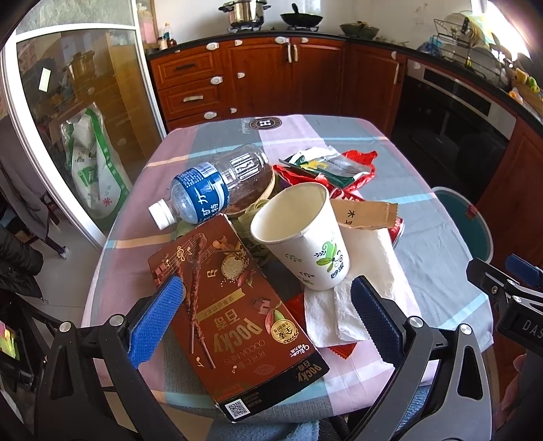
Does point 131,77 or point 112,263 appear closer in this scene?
point 112,263

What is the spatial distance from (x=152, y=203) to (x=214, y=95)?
1.053 meters

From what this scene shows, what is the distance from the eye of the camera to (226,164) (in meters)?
0.235

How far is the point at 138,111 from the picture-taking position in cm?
83.4

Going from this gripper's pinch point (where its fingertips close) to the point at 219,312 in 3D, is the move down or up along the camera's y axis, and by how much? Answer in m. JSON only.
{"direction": "down", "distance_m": 0.046}

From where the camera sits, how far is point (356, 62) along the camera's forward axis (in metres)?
0.940

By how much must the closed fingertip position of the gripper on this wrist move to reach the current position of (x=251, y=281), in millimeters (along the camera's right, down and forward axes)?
(-12, 20, 50)

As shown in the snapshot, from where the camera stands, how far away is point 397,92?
73.6 cm

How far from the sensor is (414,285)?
0.647 ft

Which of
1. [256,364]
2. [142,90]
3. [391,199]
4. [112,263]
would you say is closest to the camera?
[256,364]

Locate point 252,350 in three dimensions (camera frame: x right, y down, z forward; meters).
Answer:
(-0.011, 0.107, 0.148)

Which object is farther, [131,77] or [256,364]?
[131,77]

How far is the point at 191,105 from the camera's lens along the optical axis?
108.3cm

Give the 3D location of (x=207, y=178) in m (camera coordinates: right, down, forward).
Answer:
(-0.063, -0.046, 0.218)

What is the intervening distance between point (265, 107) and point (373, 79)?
2.318ft

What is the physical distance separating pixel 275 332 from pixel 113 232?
297 mm

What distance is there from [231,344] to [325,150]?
32.6 centimetres

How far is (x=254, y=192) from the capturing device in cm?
26.3

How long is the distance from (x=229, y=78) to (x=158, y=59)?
1.496ft

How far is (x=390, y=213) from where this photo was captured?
16.1 centimetres

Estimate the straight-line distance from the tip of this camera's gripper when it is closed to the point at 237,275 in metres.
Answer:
0.062

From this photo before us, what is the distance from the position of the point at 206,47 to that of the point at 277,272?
123.9 cm

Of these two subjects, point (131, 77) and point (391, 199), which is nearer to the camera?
point (391, 199)

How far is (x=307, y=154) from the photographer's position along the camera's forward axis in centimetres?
32.9

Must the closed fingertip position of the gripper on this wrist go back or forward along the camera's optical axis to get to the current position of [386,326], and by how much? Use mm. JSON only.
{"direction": "back", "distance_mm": 63}

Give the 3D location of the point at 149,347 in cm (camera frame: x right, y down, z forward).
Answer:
(-4.9, 5.4, 6.7)

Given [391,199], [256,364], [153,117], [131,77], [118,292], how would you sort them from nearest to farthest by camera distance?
[256,364], [118,292], [391,199], [131,77], [153,117]
